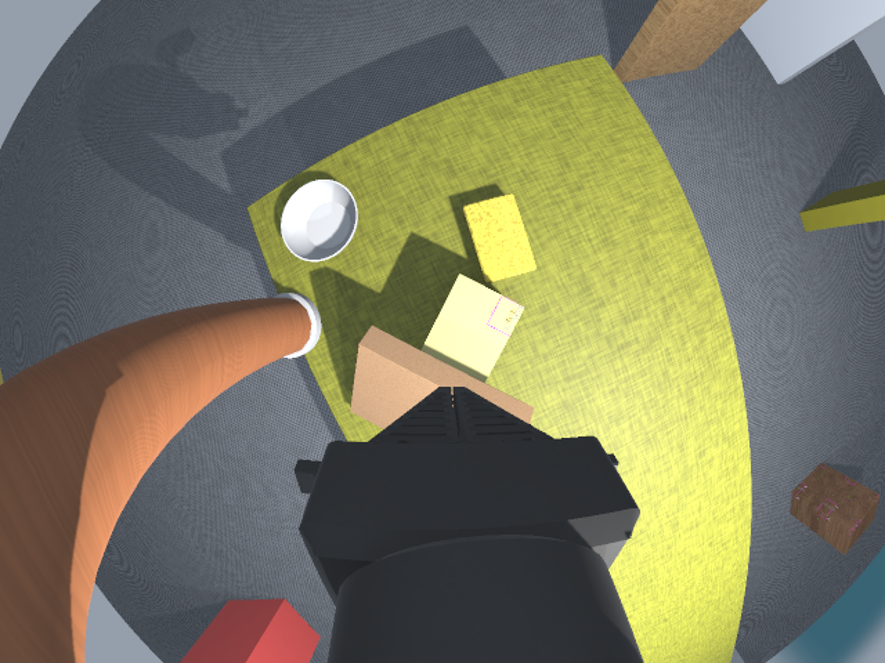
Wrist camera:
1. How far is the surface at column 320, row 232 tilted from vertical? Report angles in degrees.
90°
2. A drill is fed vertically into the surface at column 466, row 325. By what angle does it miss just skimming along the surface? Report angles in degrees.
90°
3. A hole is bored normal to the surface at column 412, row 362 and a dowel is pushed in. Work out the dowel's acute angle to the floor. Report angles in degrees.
46°
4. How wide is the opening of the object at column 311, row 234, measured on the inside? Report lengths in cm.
10.4 cm
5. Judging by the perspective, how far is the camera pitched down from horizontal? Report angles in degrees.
83°
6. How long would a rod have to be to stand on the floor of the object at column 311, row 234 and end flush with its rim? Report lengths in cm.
3.5 cm
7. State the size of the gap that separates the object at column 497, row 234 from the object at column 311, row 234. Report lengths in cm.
12.8 cm
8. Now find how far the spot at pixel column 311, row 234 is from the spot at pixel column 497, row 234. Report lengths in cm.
24.7 cm
